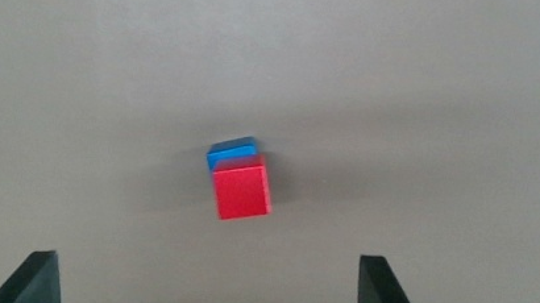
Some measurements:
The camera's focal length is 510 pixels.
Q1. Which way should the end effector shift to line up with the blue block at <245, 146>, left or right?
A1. Right.

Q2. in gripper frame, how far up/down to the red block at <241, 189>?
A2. Down by 3.1 in.

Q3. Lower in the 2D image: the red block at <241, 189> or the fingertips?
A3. The fingertips.

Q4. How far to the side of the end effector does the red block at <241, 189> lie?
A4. Right by 0.3 in.

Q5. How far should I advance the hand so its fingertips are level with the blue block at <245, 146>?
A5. 14.4 in.

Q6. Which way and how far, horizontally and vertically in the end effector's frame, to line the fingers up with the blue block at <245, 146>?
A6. Right by 0.5 in, down by 2.1 in.

